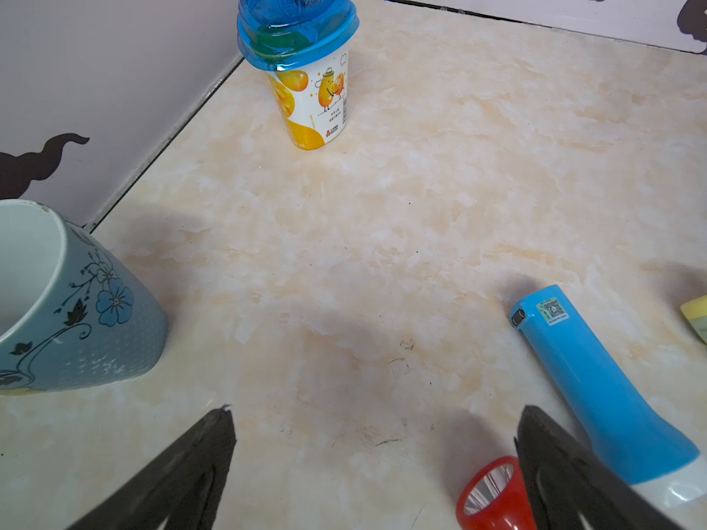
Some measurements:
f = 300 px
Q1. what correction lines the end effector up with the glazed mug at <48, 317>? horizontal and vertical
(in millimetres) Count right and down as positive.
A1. (-138, -9)

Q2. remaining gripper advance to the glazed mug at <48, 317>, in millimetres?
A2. 42

